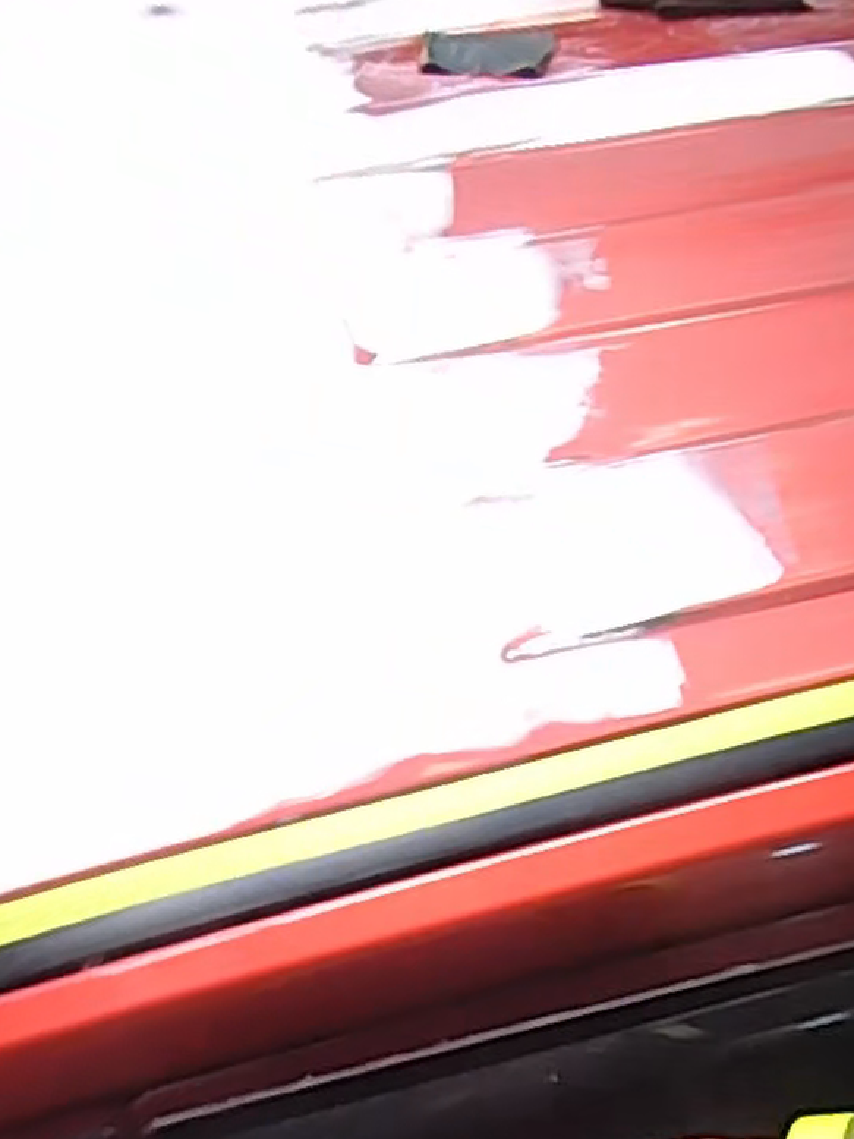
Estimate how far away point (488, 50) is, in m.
0.905
